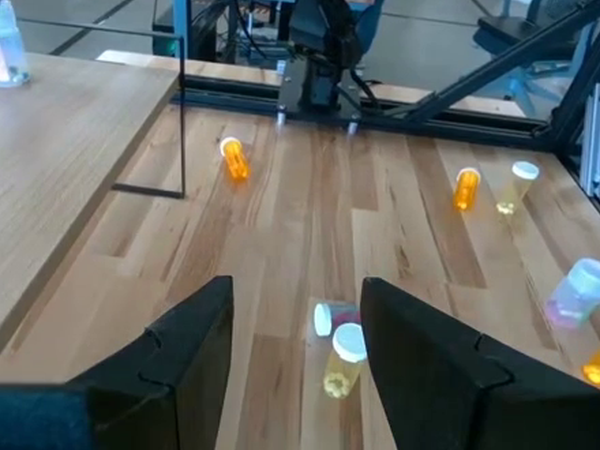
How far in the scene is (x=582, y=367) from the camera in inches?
15.61

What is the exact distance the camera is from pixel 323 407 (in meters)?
0.33

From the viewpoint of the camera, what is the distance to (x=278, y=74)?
0.79 metres

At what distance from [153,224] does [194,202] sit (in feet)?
0.19

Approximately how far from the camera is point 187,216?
475 mm

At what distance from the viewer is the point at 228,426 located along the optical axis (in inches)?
12.25

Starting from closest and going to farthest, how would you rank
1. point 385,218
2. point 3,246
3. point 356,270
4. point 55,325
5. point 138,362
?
1. point 138,362
2. point 3,246
3. point 55,325
4. point 356,270
5. point 385,218

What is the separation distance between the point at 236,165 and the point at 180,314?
0.47 m

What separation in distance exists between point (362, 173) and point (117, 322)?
359mm

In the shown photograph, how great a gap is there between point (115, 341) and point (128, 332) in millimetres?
13

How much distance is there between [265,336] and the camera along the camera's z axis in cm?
37.4

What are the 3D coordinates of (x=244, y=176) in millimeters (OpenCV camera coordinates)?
(-69, -60, 541)

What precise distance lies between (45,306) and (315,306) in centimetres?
23.2

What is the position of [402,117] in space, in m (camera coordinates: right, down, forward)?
(0.153, -0.161, 0.676)

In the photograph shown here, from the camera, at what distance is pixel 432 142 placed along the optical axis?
2.239ft

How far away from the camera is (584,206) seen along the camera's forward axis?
59.5 centimetres

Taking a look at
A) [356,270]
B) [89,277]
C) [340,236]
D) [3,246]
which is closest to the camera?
[3,246]

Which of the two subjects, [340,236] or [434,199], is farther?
[434,199]

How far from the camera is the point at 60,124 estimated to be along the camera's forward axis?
12.16 inches

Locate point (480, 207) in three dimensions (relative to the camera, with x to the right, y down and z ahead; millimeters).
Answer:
(221, -21, 561)

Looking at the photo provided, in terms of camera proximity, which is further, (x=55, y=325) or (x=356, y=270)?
(x=356, y=270)

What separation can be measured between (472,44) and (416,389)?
3.77 meters
